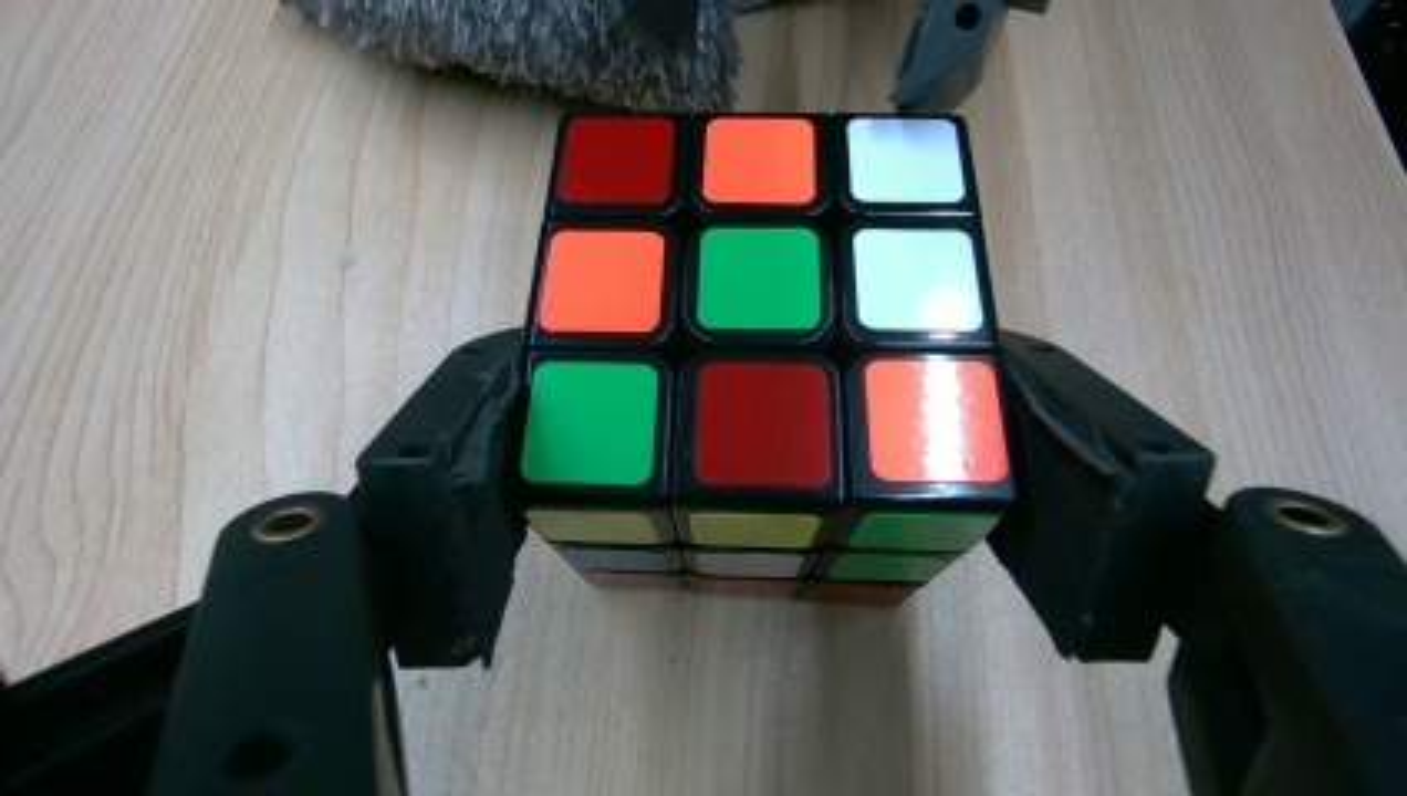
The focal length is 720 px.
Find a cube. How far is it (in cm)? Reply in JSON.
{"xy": [761, 300], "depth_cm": 7.7}
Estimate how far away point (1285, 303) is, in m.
0.147
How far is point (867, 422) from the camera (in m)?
0.071
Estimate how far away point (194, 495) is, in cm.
13.7
